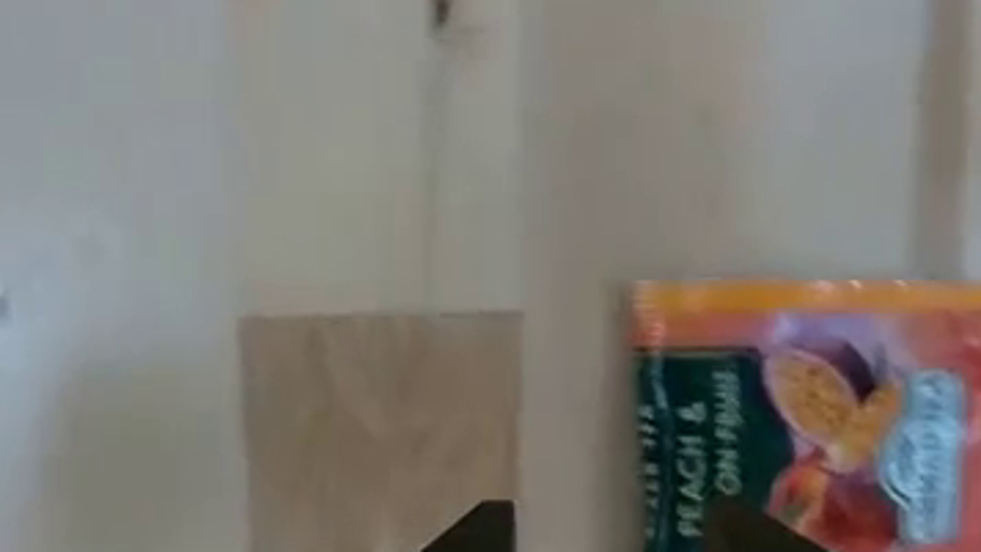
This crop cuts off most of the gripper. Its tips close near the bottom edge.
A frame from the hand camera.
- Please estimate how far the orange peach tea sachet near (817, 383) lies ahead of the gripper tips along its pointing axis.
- 5.7cm
